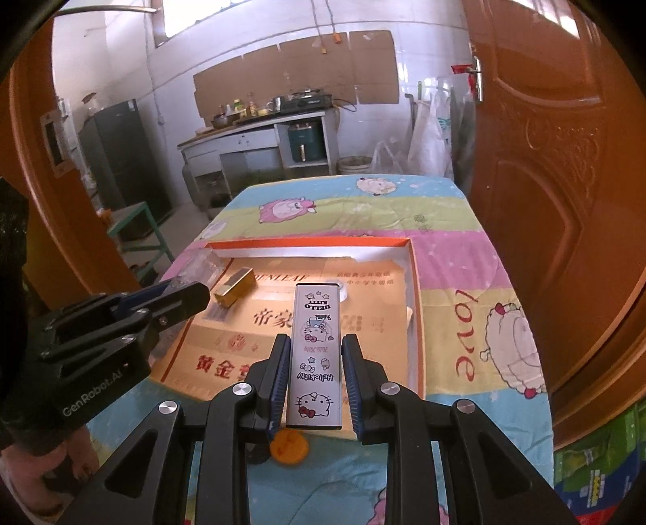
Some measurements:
The tin at x=317, y=358 vs the gold case at x=236, y=288: is the first one nearer the camera? yes
The spot at pixel x=181, y=309 vs the spot at pixel x=265, y=175: is the first one nearer the camera? yes
The spot at pixel x=202, y=121 vs the spot at pixel x=185, y=147: is the first one nearer the camera? no
The spot at pixel x=196, y=82 vs the spot at pixel x=158, y=155: is the first one nearer the camera? yes
